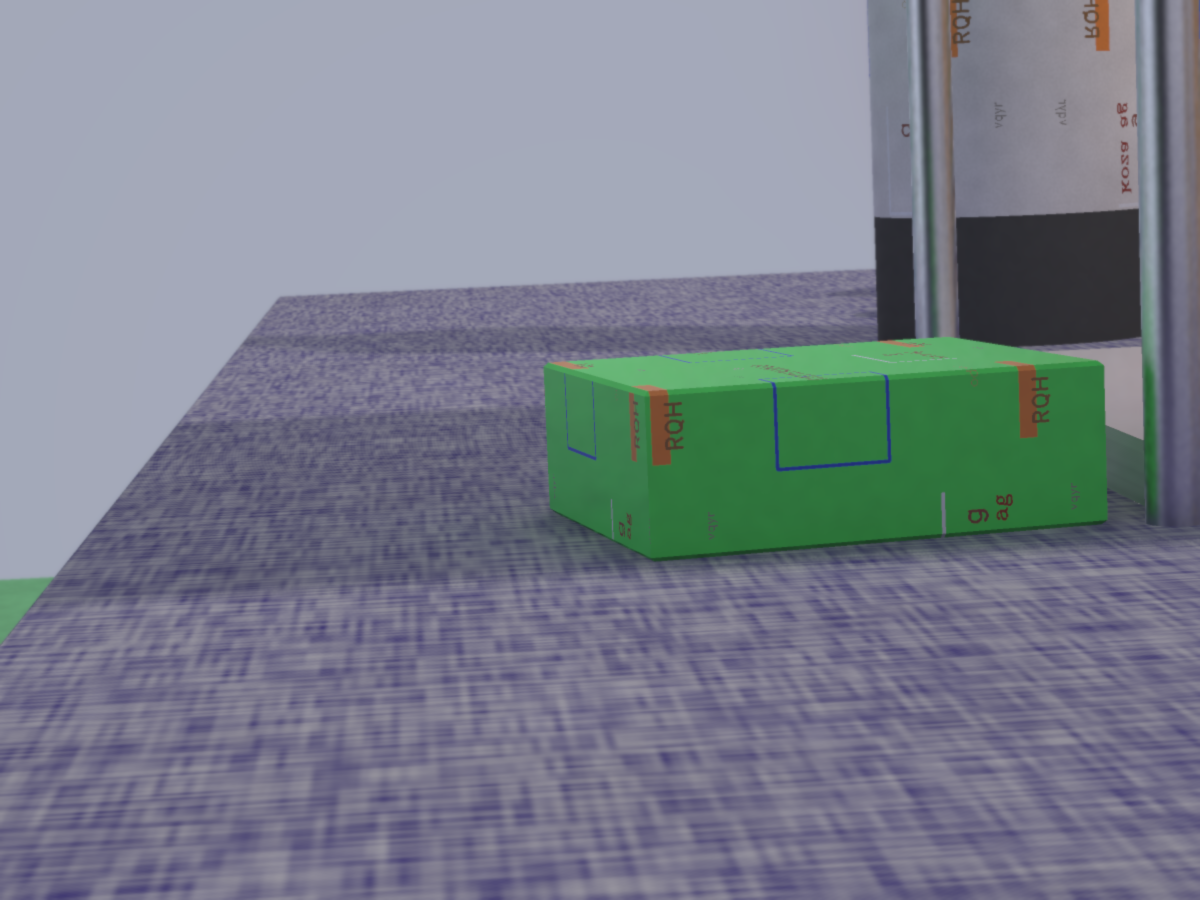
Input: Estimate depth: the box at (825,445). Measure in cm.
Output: 46.7 centimetres
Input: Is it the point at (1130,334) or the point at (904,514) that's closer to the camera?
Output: The point at (904,514)
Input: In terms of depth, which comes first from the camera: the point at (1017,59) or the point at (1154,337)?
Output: The point at (1154,337)
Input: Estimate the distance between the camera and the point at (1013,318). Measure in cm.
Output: 85.3 centimetres
